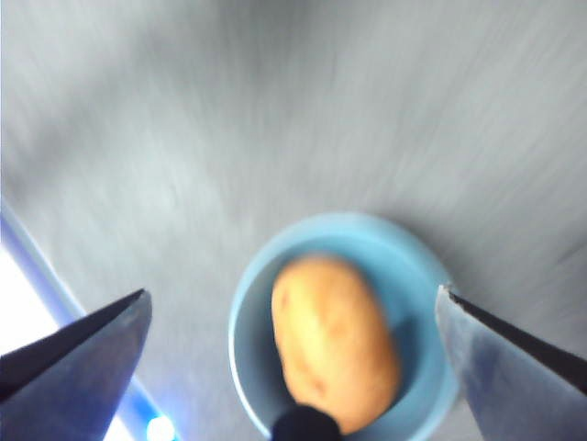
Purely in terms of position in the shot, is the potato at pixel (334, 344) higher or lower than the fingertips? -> lower
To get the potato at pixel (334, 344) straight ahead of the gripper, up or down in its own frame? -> down
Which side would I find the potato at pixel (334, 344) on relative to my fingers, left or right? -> right
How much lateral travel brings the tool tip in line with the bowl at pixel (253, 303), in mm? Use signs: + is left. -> 27
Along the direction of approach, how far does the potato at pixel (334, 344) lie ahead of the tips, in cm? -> 6.0
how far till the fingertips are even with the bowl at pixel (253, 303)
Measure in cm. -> 8.9
